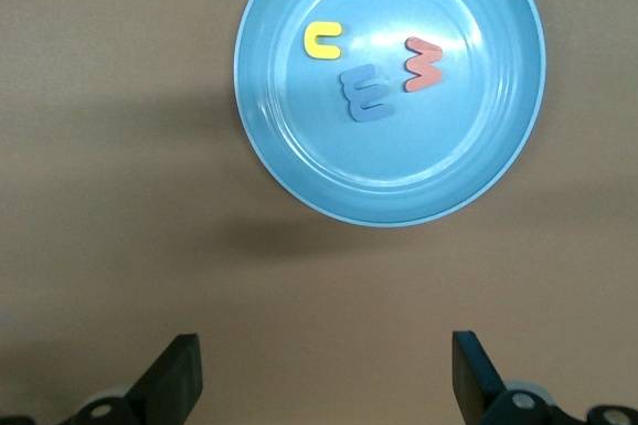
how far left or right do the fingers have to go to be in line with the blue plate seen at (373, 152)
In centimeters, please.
right by 2.5 cm
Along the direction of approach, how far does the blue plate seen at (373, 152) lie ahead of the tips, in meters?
approximately 0.144 m
